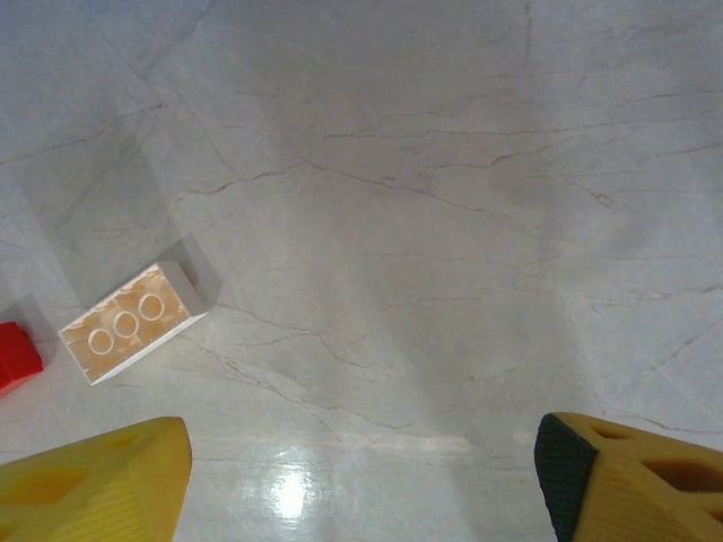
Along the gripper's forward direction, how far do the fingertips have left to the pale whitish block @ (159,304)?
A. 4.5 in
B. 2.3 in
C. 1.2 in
A
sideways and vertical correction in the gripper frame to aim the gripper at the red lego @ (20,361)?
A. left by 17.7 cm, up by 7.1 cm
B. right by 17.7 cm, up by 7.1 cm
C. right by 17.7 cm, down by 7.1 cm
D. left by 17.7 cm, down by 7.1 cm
D
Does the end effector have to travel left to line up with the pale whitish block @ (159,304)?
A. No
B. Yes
B
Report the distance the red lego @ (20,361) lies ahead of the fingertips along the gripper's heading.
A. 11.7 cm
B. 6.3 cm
A
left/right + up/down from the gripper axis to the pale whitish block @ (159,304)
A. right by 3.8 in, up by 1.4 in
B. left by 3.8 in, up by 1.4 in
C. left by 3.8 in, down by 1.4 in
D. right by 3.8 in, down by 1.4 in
C
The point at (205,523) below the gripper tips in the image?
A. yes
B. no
A
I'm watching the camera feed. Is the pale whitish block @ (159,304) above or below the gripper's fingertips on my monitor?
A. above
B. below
A
